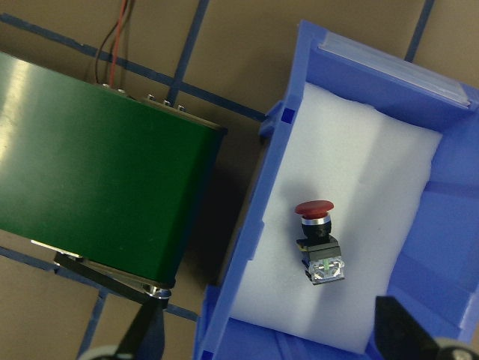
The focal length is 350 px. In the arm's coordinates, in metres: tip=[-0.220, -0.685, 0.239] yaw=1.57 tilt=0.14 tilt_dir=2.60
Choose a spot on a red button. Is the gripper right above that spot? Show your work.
Red button: pixel (316, 209)
Where the gripper would land: (248, 258)
Gap right in the picture ~ 0.073 m
Gap up in the picture ~ 0.029 m
Picture right, in the arm's axes = (cos(yaw), sin(yaw)) = (cos(1.57), sin(1.57)) = (0.001, 1.000)
Picture up, in the arm's axes = (-sin(yaw), cos(yaw)) = (-1.000, 0.001)
Move = gap right * picture right + gap up * picture up = 0.073 * (0.001, 1.000) + 0.029 * (-1.000, 0.001) = (-0.029, 0.073) m
Target = tip + move = (-0.220, -0.685) + (-0.029, 0.073) = (-0.249, -0.612) m
Distance to move = sqrt((-0.029)**2 + 0.073**2) = 0.079 m
Lined up (within 0.02 m)? 0.079 >= 0.02, so no
